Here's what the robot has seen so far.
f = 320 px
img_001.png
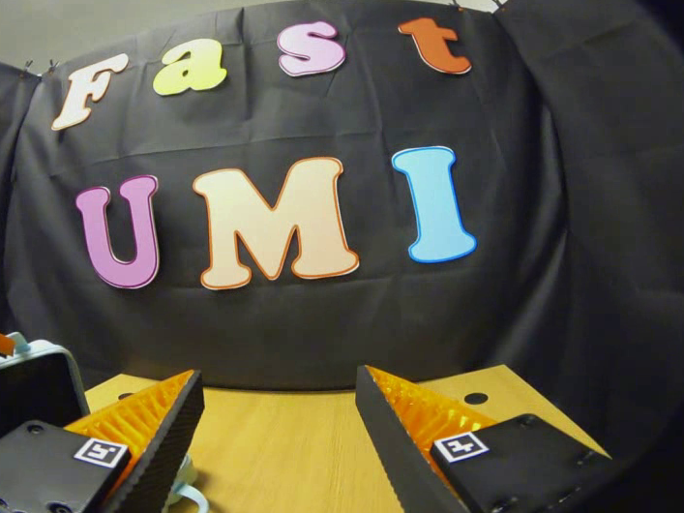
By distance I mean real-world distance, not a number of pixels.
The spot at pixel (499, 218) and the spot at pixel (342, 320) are forty-eight centimetres apart.
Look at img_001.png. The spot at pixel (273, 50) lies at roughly sixty-four centimetres from the camera.
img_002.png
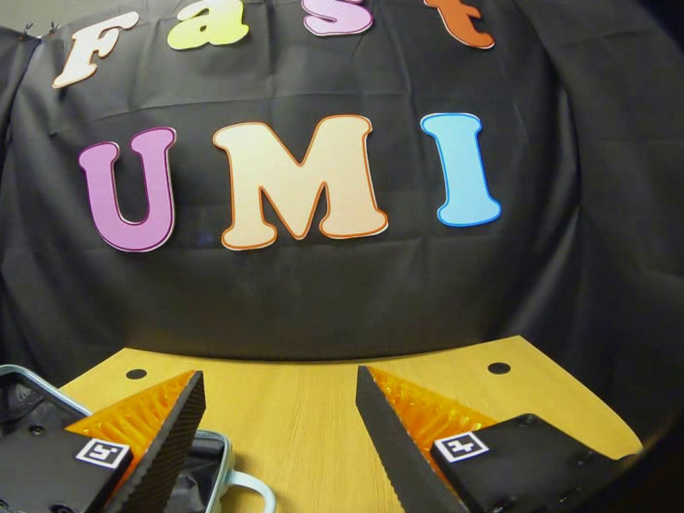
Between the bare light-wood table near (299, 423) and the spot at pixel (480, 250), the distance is fifty-seven centimetres.
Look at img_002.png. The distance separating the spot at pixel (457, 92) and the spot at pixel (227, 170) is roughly sixty centimetres.
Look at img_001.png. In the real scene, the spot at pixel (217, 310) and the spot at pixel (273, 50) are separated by seventy-eight centimetres, point to point.
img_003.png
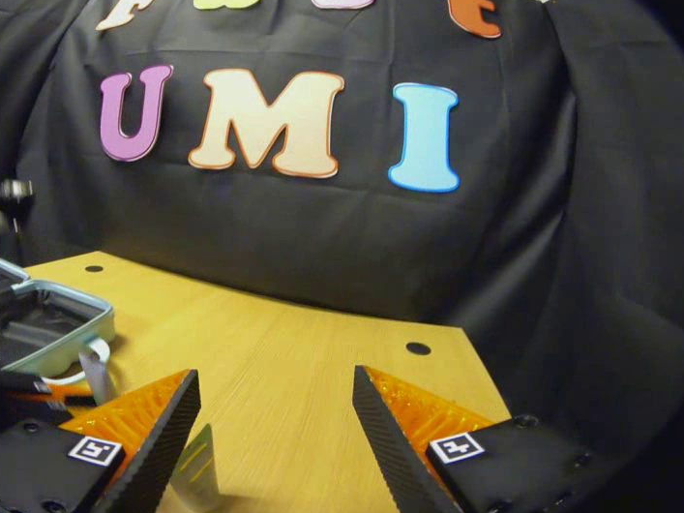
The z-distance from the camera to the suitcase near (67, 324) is thirty-six centimetres.
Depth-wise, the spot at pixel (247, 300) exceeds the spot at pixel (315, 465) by forty centimetres.
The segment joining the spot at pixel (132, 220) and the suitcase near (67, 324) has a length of forty-two centimetres.
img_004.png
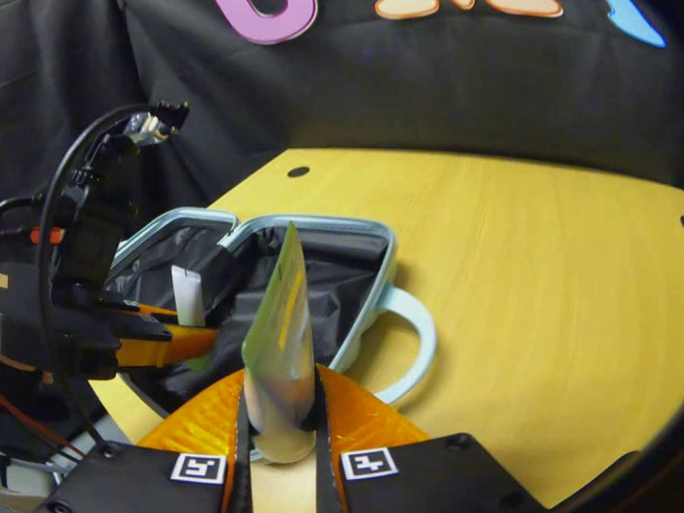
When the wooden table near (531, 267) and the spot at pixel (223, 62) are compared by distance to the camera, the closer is the wooden table near (531, 267).
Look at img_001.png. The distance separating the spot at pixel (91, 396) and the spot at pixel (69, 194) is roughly sixty-five centimetres.
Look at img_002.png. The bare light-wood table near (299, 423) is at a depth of forty-eight centimetres.
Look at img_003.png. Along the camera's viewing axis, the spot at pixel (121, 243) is seventy centimetres out.
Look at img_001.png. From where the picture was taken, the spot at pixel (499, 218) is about seventy centimetres away.
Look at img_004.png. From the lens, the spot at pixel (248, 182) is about seventy centimetres away.
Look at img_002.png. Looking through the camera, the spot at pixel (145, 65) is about fifty centimetres away.
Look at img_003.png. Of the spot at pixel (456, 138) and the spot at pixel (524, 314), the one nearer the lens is the spot at pixel (456, 138).
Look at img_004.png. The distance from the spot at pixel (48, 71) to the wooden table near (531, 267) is one hundred fifteen centimetres.
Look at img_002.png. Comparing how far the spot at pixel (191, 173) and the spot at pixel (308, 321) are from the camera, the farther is the spot at pixel (308, 321).
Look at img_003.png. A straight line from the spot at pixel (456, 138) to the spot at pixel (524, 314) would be fifty-seven centimetres long.
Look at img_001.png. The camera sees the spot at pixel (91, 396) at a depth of fifty-four centimetres.
